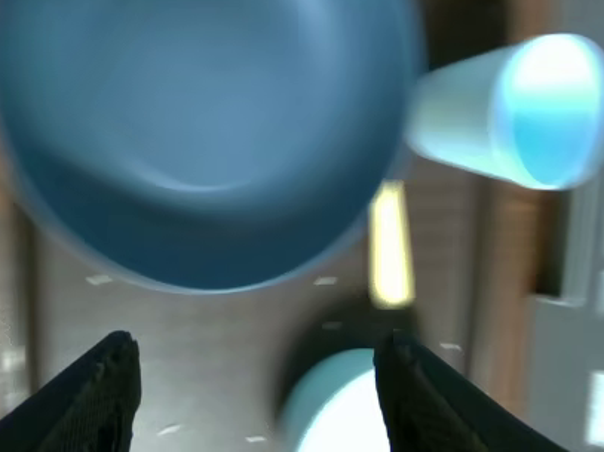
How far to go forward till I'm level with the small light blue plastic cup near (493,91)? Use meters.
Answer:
About 0.153 meters
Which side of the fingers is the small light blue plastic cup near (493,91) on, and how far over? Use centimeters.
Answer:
11.4 centimeters to the right
